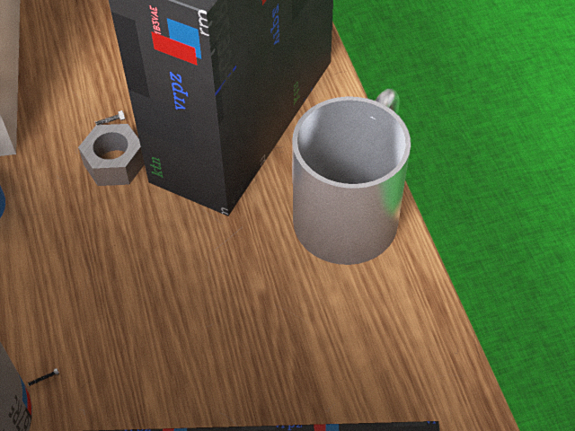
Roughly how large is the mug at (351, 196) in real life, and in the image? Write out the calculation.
Real span ≈ 11.0 cm
Edges: (350, 96), (352, 264)
Apparent span = √((352 − 350)² + (264 − 96)²) = 168 px
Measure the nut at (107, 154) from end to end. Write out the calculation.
Real span ≈ 4.1 cm
Edges: (81, 156), (141, 153)
Apparent span = √((141 − 81)² + (156 − 153)²) = 60 px
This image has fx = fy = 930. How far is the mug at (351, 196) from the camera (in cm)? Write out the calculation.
Distance = focal length × real span / apparent span = 930 × 11.0 / 168 = 60.9 cm
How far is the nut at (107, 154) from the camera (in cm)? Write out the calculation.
Distance = focal length × real span / apparent span = 930 × 4.1 / 60 = 63.5 cm
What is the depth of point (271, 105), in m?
0.63
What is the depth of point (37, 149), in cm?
66.9
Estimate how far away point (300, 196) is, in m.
0.58
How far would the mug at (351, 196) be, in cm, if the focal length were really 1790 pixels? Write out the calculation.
Distance = focal length × real span / apparent span = 1790 × 11.0 / 168 = 117.2 cm
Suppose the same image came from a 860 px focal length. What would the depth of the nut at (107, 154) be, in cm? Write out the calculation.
Distance = focal length × real span / apparent span = 860 × 4.1 / 60 = 58.8 cm
